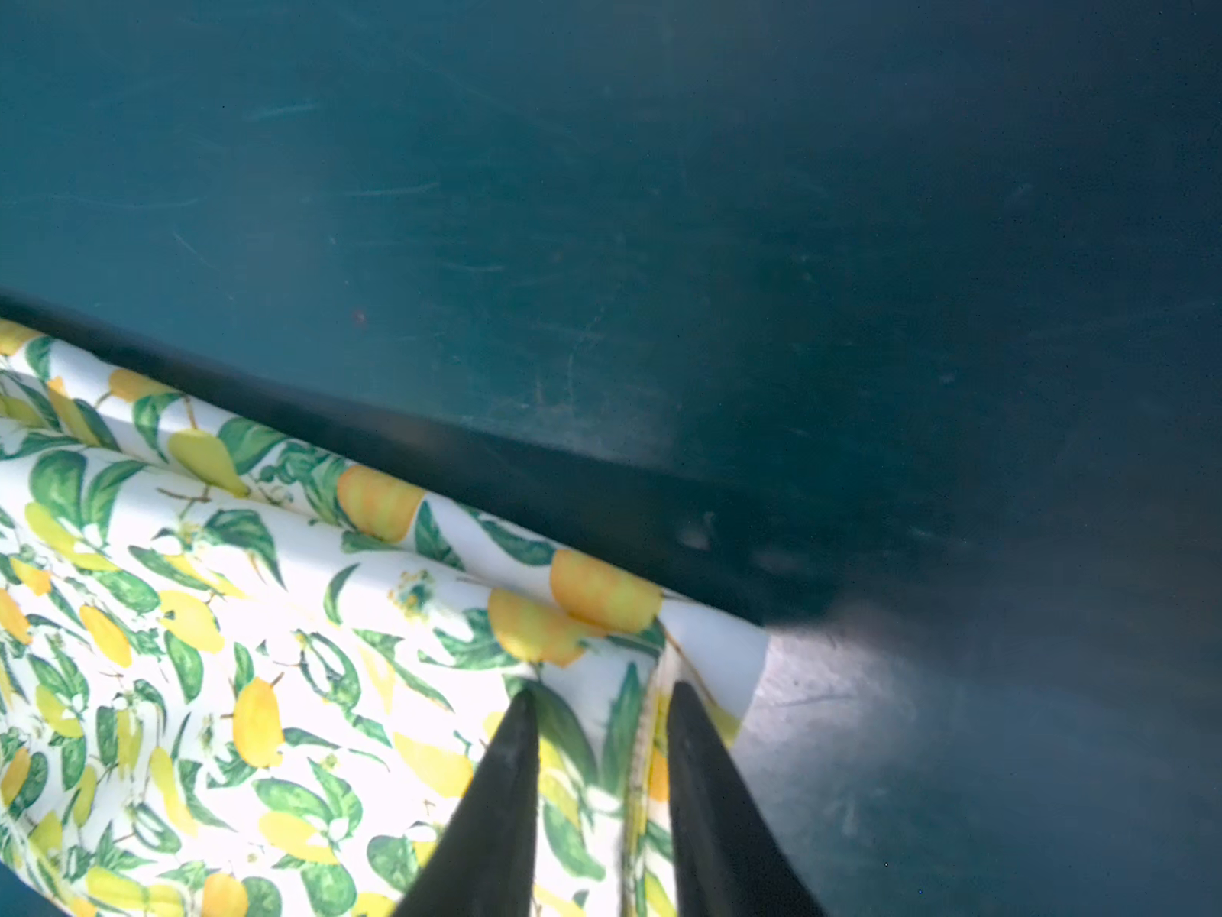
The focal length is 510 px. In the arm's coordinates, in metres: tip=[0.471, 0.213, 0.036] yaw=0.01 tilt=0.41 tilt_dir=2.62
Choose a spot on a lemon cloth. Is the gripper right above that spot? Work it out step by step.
Lemon cloth: pixel (219, 644)
Spot straight below the gripper: (584, 720)
Gap right in the picture ≈ -0.104 m
Gap up in the picture ≈ -0.013 m, after correcting for the viewing angle (in raw pixels, the point is above the landing spot)
Picture right, in the arm's axes = (cos(yaw), sin(yaw)) = (cos(0.01), sin(0.01)) = (1.000, 0.010)
Picture up, in the arm's axes = (-sin(yaw), cos(yaw)) = (-0.010, 1.000)
Move = gap right · picture right + gap up · picture up = -0.104 · (1.000, 0.010) + (-0.013) · (-0.010, 1.000) = (-0.104, -0.014) m
Goal = tip + move = (0.471, 0.213) + (-0.104, -0.014) = (0.367, 0.199) m
Length of the move = √((-0.104)² + (-0.014)²) = 0.105 m
Lined up (within 0.02 m)? 0.105 ≥ 0.02, so no
